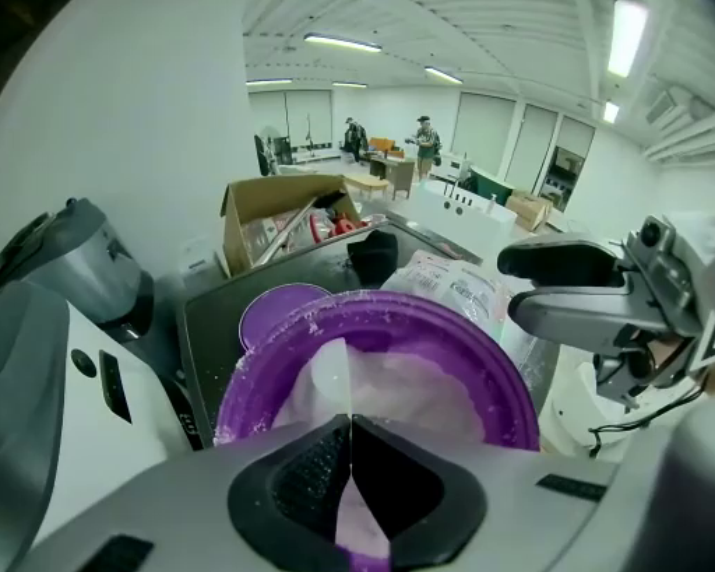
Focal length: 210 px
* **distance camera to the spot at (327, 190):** 98.3 centimetres
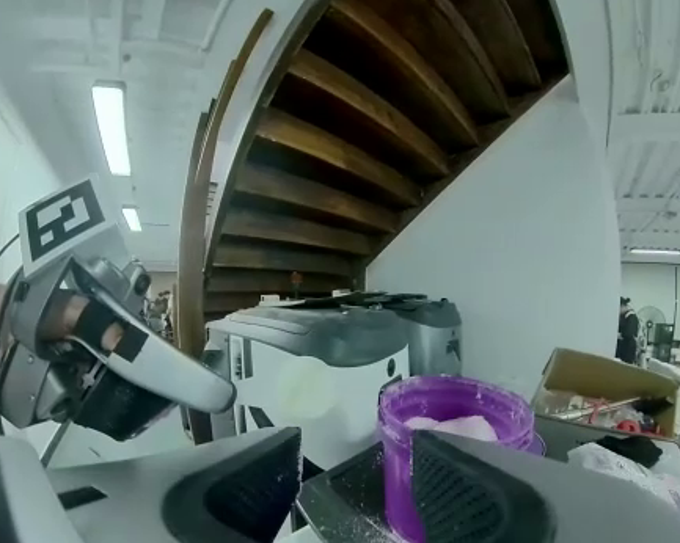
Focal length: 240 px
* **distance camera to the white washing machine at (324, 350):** 51.8 centimetres
